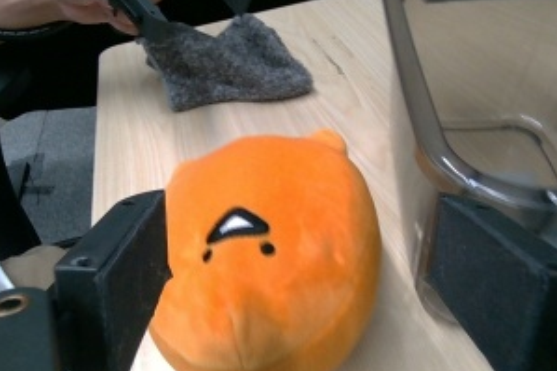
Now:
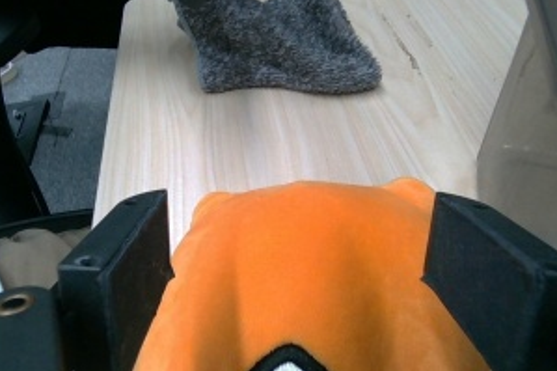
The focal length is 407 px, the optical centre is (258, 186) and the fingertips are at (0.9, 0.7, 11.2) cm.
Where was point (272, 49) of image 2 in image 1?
[224, 70]
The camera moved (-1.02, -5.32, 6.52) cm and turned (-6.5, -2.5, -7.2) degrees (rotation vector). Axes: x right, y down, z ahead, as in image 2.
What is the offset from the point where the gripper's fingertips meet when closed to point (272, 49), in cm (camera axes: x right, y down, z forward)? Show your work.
In image 1: (224, 70)
Lens distortion: small
With the camera's turn undone = (224, 70) rotated by (6.5, 2.5, 7.2) degrees = (259, 16)
Parallax in y = 16 − 49 = -33 px
Pixels from centre = 16 − 186 = -170 px
Depth = (focal length × move down − pixels from centre × move ahead) ÷ parallax = (407 × (-5.32) − (-170) × 6.52) ÷ (-33) = (-2165.24 − (-1108.4)) ÷ (-33) = -1056.84 ÷ (-33) = 32.0 cm
Right of the camera = (x − centre x) × depth ÷ focal length = (272 − 258) × 32.0 ÷ 407 = 1.1 cm
Down from the camera = (y − centre y) × depth ÷ focal length = (49 − 186) × 32.0 ÷ 407 = -10.8 cm
Offset = (right, down, depth) − fingertips = (1.1, -10.8, 32.0) − (0.9, 0.7, 11.2) = (0.2, -11.5, 20.8) cm
Between the fingers? no
